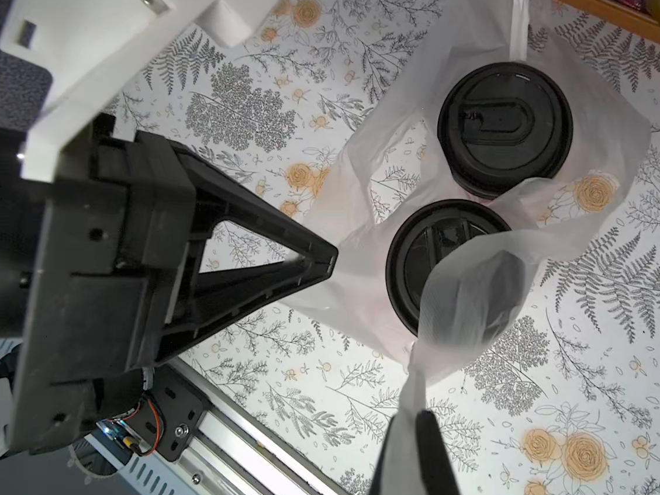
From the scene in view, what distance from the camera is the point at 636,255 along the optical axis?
34.1 cm

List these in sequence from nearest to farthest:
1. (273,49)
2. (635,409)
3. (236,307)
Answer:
(236,307) < (635,409) < (273,49)

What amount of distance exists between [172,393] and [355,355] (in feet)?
0.703

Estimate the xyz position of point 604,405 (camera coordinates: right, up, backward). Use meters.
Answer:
(0.262, -0.142, -0.343)

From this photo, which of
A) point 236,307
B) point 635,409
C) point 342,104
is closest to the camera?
point 236,307

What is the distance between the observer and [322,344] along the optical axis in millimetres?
449

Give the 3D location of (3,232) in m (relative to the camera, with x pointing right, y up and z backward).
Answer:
(-0.083, 0.005, -0.123)

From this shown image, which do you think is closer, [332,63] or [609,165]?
[609,165]

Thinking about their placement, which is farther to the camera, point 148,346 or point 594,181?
point 594,181

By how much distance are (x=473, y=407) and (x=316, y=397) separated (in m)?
0.166

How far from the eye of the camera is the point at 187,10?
118mm

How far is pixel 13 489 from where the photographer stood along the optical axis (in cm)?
56.5

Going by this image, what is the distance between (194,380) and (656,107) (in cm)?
57.9

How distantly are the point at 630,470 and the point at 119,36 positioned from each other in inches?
18.42

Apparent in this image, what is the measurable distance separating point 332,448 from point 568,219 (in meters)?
0.330

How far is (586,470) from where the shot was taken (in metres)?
0.345

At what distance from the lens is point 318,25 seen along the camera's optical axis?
492 millimetres

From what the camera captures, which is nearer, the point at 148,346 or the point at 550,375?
the point at 148,346

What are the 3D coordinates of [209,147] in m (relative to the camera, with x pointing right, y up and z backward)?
(-0.145, 0.120, -0.527)

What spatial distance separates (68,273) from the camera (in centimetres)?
12.5

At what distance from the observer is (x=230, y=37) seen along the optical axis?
0.420ft

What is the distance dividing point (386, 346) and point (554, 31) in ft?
1.234

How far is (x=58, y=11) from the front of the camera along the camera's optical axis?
4.77 inches
